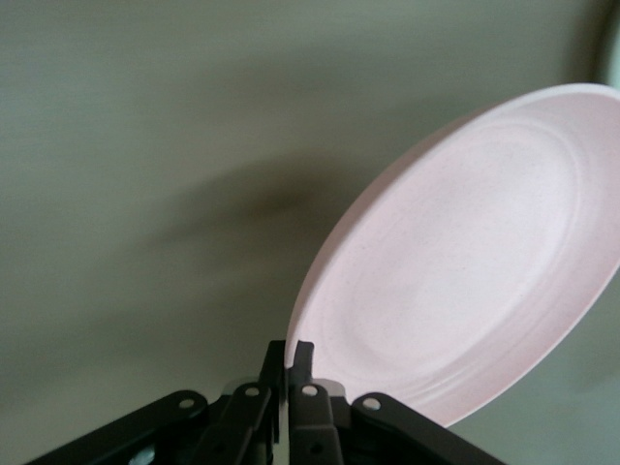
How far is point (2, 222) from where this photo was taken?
0.694ft

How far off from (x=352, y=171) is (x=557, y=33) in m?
0.19

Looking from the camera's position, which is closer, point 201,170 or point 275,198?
point 201,170

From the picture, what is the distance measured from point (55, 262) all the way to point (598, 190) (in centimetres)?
30.2

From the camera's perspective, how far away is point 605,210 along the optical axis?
188 millimetres

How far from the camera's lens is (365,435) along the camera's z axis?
0.348 feet

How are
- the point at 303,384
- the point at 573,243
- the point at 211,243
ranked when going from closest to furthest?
1. the point at 303,384
2. the point at 573,243
3. the point at 211,243

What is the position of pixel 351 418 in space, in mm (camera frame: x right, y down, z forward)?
(11, 54, 111)

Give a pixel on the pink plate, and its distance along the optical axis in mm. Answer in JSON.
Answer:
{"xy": [475, 262], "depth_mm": 193}

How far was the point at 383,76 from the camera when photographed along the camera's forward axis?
252mm

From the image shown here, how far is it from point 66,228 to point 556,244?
0.28m

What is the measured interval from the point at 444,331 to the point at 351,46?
0.18 m

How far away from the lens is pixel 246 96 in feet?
0.75

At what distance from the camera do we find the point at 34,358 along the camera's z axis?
0.796ft

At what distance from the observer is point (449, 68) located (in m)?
0.27

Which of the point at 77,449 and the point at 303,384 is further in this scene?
the point at 303,384

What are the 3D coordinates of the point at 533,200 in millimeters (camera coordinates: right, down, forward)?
(107, -18, 182)

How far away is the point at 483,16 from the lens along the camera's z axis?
0.26m
